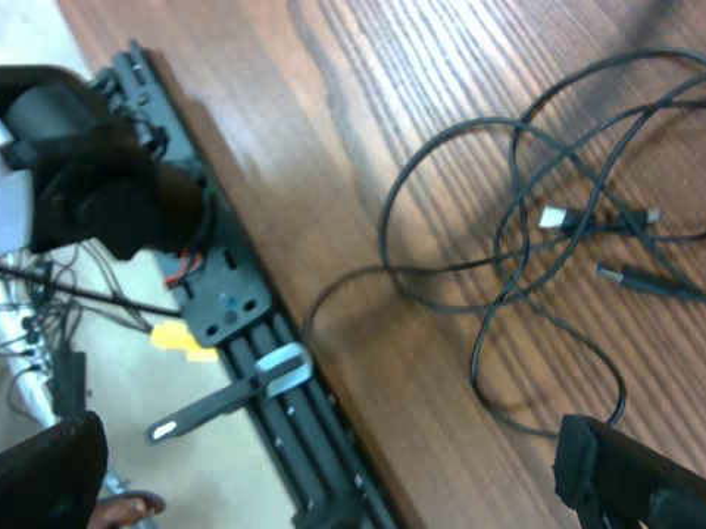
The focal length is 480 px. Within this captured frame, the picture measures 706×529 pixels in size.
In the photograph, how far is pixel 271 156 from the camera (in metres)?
0.350

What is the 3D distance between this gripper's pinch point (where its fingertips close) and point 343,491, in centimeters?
23.8

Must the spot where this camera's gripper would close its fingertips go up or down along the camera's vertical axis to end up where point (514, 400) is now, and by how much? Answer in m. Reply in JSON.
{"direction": "down", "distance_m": 0.049}

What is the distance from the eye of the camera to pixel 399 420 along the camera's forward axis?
31.7 centimetres

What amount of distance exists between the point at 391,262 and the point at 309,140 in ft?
0.350

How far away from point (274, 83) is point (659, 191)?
26.3 centimetres

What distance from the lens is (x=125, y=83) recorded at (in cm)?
36.6

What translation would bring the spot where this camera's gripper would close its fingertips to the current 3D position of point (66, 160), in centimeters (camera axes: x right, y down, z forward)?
(-12.2, -8.0, 10.8)

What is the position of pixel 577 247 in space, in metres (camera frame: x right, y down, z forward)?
(0.134, -0.010, 0.289)

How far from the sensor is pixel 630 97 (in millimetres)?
283

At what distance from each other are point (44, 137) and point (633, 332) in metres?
0.322

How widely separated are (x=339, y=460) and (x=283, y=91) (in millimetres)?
261

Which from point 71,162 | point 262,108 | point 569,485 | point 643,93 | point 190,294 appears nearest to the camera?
point 569,485

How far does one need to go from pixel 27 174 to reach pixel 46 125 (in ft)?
0.113

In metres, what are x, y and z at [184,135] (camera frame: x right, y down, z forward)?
(-0.123, -0.094, 0.342)

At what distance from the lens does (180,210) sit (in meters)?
0.299

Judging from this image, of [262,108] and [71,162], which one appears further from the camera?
[262,108]

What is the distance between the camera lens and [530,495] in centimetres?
29.2

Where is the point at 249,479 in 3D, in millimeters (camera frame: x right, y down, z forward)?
(-77, 160, 351)

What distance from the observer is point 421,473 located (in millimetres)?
312

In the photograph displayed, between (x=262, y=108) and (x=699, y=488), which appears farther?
(x=262, y=108)

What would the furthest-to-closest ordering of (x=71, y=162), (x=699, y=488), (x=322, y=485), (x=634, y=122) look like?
(x=322, y=485) > (x=634, y=122) > (x=71, y=162) > (x=699, y=488)

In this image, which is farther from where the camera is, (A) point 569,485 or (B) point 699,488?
(A) point 569,485

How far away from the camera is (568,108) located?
0.293 m

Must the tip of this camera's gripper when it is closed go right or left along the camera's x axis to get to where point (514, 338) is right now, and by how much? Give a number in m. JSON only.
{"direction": "right", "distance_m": 0.102}

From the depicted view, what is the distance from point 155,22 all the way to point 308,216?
0.216 m

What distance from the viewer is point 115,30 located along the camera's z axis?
39.8 cm
